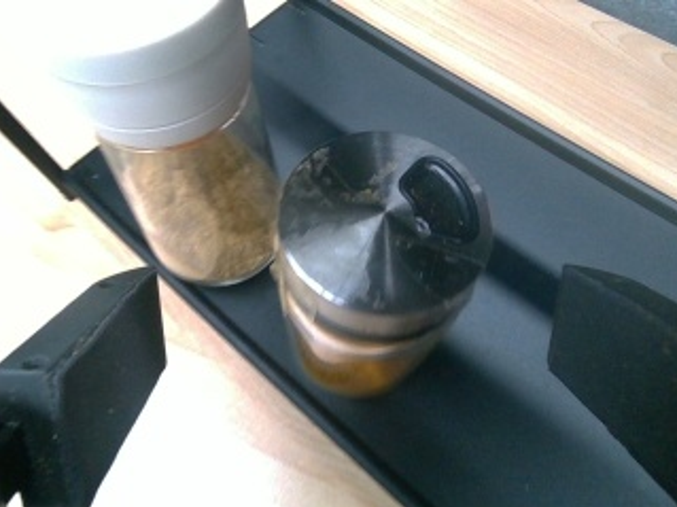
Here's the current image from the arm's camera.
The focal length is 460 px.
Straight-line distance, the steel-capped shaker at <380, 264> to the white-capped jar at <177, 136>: 74 millimetres.
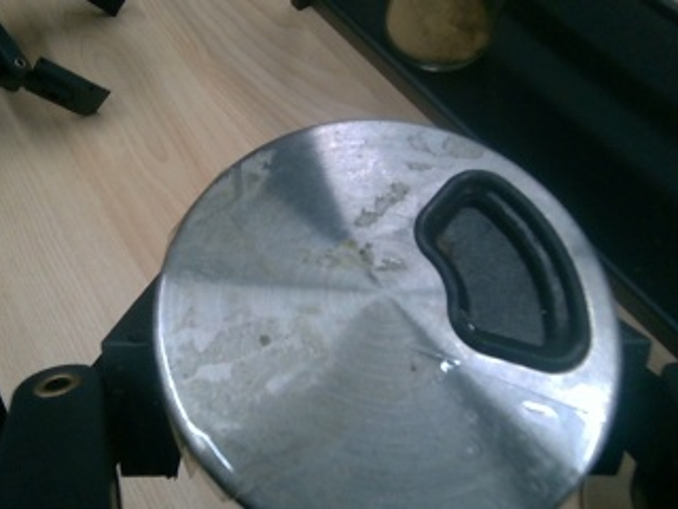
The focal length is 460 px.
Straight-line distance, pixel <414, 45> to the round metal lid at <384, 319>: 252 millimetres.
